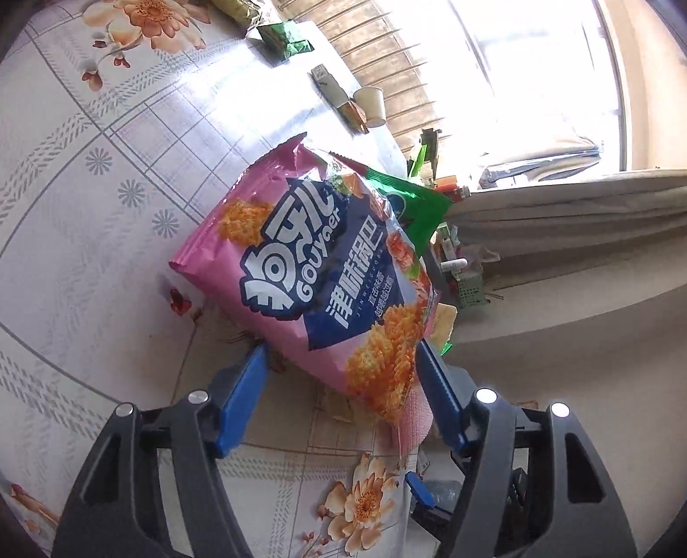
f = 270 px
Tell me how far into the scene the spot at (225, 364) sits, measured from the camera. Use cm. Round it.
13 cm.
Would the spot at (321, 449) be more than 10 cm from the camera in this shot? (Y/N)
Y
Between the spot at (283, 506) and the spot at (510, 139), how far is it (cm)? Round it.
approx 213 cm
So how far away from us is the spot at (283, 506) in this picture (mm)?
The depth is 126 mm.
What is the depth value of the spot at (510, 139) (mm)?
1468 mm from the camera.
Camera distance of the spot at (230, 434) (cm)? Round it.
Its depth is about 7 cm.
